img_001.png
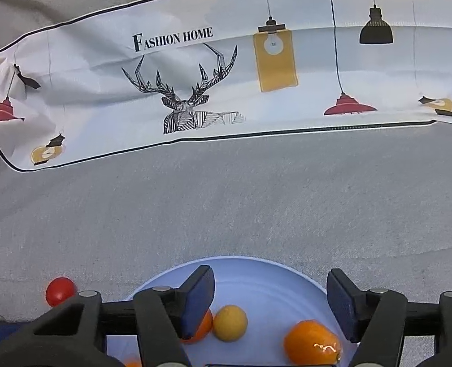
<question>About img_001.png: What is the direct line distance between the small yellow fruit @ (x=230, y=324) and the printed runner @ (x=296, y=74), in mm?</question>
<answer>417mm</answer>
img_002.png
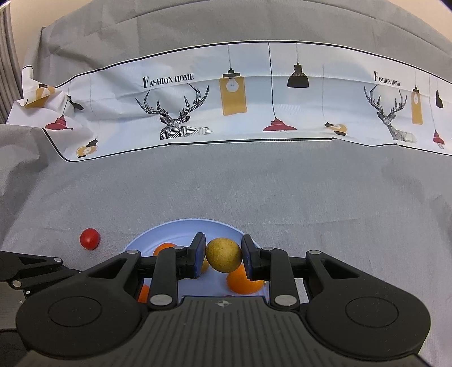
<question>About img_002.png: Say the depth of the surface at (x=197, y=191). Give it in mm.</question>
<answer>346mm</answer>
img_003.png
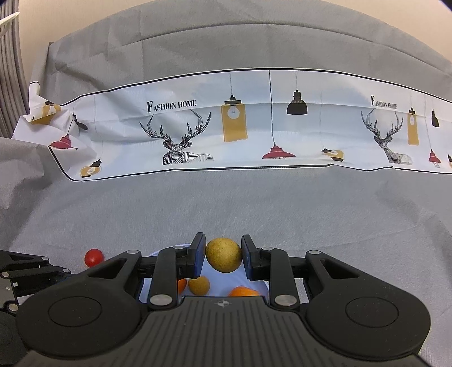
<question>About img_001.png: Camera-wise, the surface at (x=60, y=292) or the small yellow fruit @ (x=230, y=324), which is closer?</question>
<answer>the small yellow fruit @ (x=230, y=324)</answer>
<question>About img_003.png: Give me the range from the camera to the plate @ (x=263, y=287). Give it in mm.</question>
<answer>230mm</answer>
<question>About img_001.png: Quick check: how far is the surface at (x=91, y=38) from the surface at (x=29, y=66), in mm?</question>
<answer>129mm</answer>
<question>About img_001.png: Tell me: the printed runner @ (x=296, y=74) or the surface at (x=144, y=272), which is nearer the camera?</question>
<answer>the surface at (x=144, y=272)</answer>
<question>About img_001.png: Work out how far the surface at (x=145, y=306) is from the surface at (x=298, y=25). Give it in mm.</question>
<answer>501mm</answer>
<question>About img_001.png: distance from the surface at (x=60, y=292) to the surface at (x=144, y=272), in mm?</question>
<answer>88mm</answer>
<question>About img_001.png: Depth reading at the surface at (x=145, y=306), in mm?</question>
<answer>90mm</answer>
